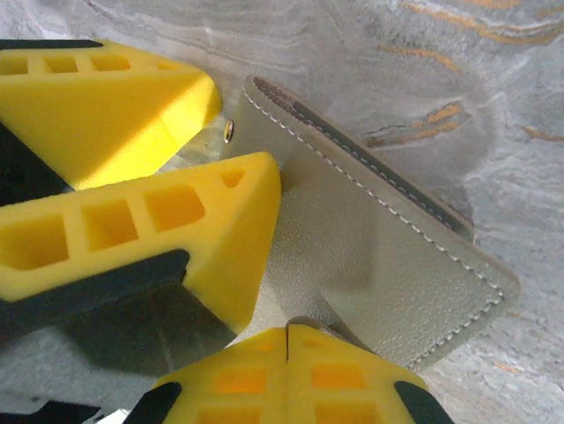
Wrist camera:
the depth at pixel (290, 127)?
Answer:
85mm
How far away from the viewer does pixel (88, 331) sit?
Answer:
53mm
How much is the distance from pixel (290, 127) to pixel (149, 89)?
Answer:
45mm
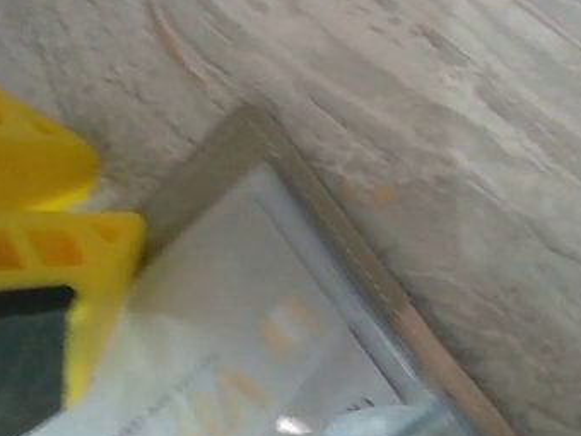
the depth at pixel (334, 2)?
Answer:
147mm
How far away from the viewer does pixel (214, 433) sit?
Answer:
152mm
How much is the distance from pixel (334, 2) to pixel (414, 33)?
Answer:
20mm
